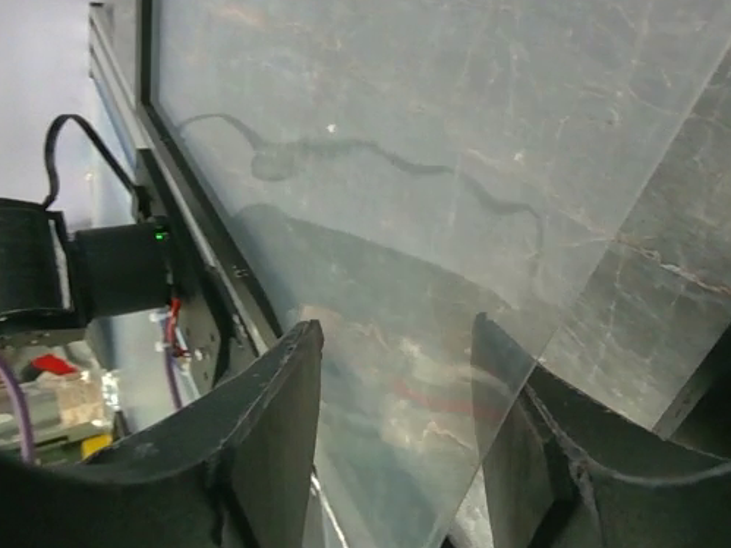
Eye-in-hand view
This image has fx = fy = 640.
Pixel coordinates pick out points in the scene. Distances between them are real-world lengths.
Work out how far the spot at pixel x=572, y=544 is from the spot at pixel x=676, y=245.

3.6 inches.

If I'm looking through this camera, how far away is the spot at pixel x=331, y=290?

10.9 inches.

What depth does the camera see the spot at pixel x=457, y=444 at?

8.5 inches.

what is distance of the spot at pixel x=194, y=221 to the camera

17.0 inches.

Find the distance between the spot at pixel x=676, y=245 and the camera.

5.3 inches.

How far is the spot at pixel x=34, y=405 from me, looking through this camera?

32.7 inches.

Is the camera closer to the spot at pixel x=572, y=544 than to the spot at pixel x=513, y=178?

Yes.

